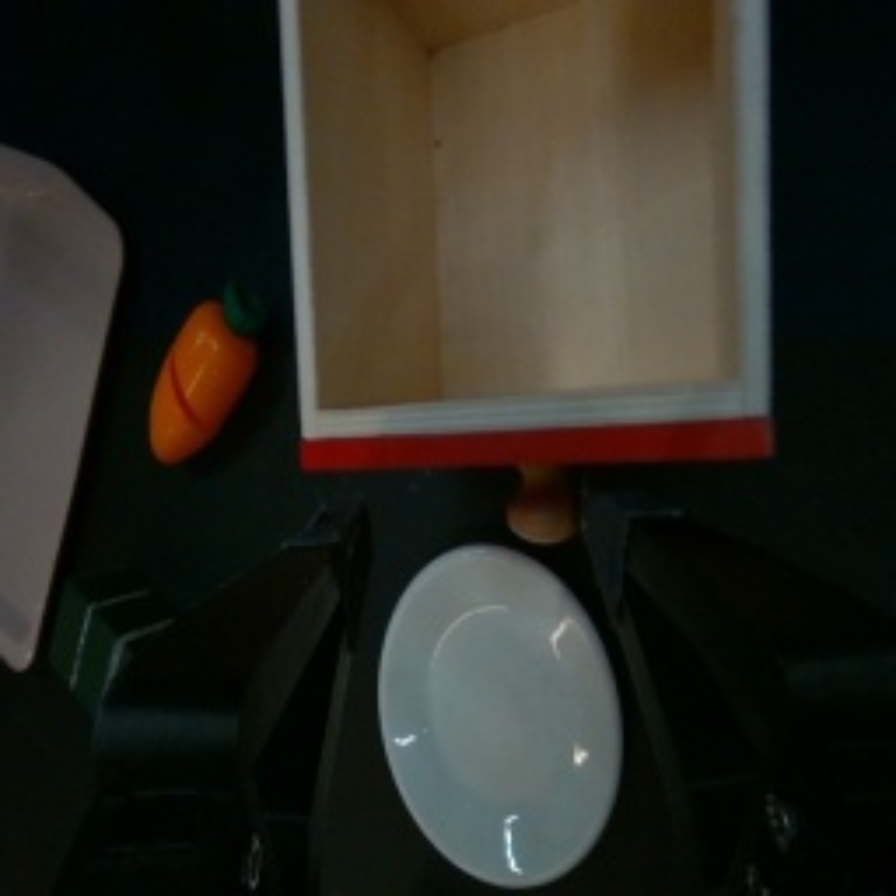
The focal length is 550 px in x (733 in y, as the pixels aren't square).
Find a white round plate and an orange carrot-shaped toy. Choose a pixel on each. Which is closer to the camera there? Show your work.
White round plate: pixel (509, 705), depth ≈ 20.0 cm
Orange carrot-shaped toy: pixel (208, 376), depth ≈ 23.5 cm
Depths: 20.0 < 23.5
Answer: white round plate
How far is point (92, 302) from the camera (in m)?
0.295
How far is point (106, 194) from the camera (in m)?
0.299
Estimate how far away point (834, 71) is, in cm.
16.1
